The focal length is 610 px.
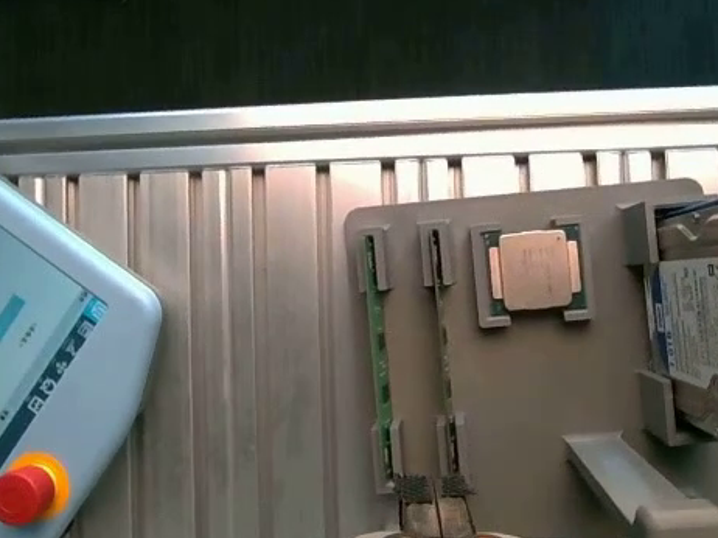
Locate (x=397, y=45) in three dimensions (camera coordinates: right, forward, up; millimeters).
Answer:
(77, 1215, 448)

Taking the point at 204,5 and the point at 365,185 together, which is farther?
the point at 204,5

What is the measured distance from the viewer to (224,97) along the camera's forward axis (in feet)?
4.104

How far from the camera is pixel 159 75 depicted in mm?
1270

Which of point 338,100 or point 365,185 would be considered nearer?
point 365,185

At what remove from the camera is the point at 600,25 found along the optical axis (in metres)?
1.169

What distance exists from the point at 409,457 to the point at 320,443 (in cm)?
5.4

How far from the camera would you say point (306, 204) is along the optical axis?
0.375 metres

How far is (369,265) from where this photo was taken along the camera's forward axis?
33.9cm

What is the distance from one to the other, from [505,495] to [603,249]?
152mm

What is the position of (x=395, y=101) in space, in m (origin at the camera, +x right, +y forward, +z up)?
(0.023, 0.370, 0.102)

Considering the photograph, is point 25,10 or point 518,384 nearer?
point 518,384

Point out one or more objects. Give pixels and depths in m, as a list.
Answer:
- teach pendant [2, 406]: 0.360 m
- grey fixture [529, 406]: 0.347 m
- ram [442, 358]: 0.349 m
- CPU [535, 271]: 0.334 m

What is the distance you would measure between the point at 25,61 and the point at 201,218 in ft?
3.831

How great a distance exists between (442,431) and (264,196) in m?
0.175

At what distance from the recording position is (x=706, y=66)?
3.738ft

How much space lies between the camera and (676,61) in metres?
1.146

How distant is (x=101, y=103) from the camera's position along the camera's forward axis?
128.2 centimetres
